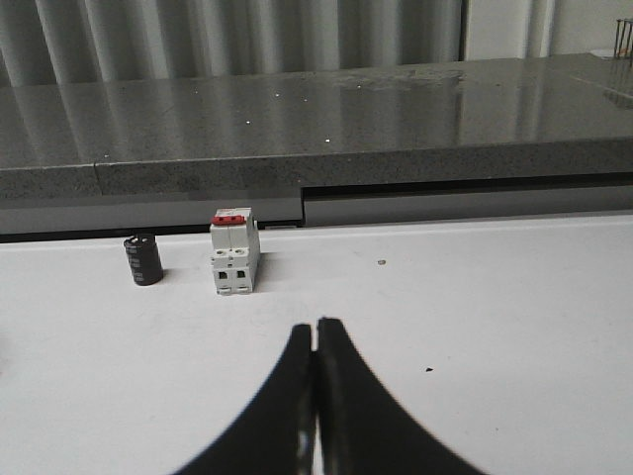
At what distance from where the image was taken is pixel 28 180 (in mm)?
550

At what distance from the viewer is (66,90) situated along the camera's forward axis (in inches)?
39.43

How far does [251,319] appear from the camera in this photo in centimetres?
43.5

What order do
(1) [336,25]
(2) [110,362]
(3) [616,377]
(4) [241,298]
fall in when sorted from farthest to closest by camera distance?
(1) [336,25] → (4) [241,298] → (2) [110,362] → (3) [616,377]

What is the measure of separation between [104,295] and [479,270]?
0.372 meters

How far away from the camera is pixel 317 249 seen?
541mm

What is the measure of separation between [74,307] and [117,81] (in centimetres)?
74.7

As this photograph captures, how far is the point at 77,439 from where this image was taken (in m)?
0.327

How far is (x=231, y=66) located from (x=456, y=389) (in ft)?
3.003

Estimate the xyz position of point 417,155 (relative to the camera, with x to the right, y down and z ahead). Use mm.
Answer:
(113, -76, 529)

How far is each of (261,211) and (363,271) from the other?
6.30 inches

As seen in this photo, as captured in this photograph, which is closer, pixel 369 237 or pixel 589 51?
pixel 369 237

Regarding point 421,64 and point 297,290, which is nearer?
point 297,290

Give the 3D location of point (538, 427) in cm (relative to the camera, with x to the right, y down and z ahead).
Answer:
(14.3, 12.9, 31.3)

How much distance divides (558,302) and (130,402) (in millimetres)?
361

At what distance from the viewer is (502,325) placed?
0.407 m

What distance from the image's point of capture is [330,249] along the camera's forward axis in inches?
21.25

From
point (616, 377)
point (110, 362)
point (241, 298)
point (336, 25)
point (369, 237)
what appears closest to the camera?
point (616, 377)

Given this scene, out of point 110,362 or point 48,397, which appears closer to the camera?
point 48,397

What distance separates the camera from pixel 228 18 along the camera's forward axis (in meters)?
1.041

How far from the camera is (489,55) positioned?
1062 millimetres

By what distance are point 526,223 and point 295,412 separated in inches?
21.79

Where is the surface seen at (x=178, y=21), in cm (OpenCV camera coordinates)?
(-28.8, -43.8, 105.0)
